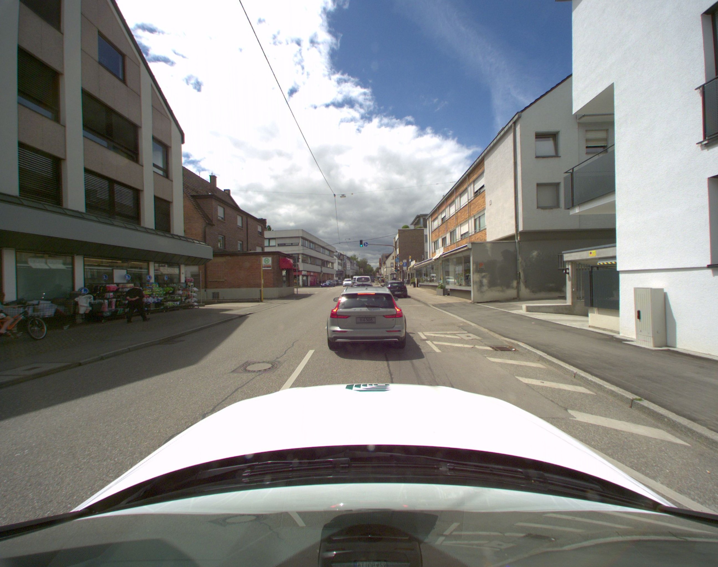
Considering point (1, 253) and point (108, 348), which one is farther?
point (1, 253)

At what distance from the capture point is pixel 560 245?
15.0 m

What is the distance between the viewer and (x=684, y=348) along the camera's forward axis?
5.23 meters

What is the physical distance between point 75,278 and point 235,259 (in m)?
14.8

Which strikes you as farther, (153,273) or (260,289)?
(260,289)

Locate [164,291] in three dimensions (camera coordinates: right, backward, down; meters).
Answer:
(-10.23, -13.76, 0.47)

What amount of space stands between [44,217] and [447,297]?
19273 millimetres

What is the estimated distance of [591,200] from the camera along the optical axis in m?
7.52

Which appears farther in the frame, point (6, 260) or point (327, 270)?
point (327, 270)

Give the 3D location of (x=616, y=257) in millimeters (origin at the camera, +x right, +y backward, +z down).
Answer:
(6153, -6550, -581)

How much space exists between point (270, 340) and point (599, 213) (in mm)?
10555

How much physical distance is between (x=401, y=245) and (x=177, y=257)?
43.2 m

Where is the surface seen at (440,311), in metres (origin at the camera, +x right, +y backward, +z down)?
(3.77, -13.17, 1.43)

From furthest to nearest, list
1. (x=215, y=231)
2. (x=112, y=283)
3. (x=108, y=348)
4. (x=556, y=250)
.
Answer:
(x=215, y=231) → (x=556, y=250) → (x=112, y=283) → (x=108, y=348)

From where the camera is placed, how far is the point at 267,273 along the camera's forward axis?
24534 mm

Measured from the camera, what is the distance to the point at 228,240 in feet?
94.2

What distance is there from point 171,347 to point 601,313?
38.2ft

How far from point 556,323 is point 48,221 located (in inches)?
634

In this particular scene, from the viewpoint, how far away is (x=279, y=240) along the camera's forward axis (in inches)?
2313

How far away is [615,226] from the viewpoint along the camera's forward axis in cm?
653

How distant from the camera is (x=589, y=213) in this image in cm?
822

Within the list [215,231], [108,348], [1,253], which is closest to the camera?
[108,348]

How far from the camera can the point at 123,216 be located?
12164 millimetres
